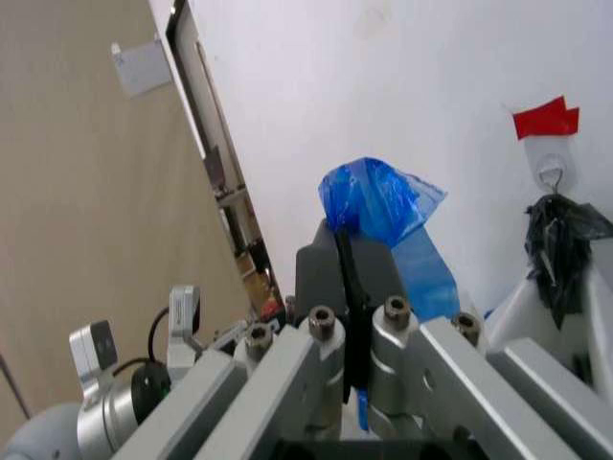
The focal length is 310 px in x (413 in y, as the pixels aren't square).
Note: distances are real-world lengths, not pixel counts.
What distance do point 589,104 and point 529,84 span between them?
0.189 ft

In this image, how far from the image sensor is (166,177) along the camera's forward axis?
1994mm

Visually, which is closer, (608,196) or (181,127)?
(608,196)

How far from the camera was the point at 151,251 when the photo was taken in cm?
193.9

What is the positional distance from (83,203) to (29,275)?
0.377m

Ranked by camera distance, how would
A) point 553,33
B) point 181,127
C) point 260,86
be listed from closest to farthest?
point 553,33, point 260,86, point 181,127

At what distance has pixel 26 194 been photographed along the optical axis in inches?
64.48

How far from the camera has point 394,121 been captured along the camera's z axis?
0.504 meters

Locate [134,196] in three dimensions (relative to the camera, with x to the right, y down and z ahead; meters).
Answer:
(-1.035, -0.163, 1.901)

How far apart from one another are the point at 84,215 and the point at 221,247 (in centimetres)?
81.0

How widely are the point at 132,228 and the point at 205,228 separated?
17.30 inches

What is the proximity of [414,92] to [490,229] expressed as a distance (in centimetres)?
18.4

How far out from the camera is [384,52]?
18.88 inches

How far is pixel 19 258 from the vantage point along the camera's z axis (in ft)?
5.300

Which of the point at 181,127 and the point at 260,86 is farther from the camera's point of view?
the point at 181,127

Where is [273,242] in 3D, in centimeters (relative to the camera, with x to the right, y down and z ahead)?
(-9.1, 2.5, 95.8)

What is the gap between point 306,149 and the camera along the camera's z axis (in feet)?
2.288

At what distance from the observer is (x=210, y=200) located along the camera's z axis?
2111 millimetres

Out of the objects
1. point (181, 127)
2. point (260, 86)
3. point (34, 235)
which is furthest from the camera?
point (181, 127)

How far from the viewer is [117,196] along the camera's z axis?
1853mm

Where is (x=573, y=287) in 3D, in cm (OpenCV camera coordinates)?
(29.9, 4.6, 33.9)

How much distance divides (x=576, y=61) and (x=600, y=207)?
0.121 m
